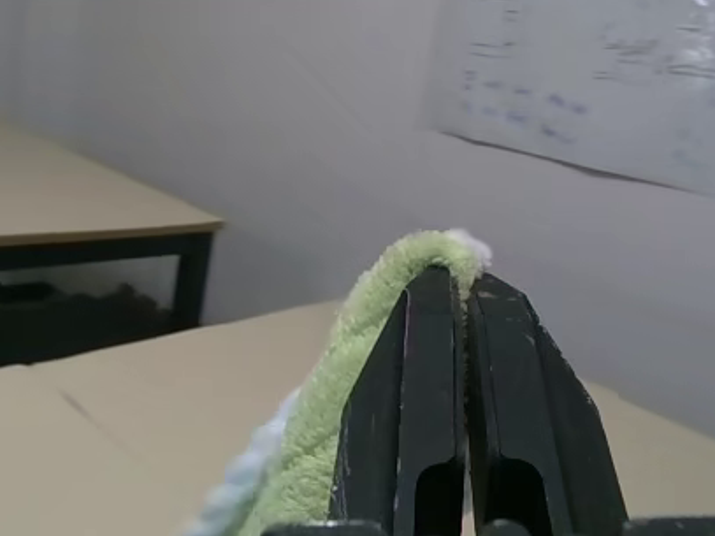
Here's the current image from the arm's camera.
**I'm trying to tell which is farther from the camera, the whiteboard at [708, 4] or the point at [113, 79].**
point at [113, 79]

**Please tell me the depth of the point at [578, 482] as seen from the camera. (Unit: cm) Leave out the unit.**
7.8

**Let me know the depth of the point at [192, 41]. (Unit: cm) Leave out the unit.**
178.8

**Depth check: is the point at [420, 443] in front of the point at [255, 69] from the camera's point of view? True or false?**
true

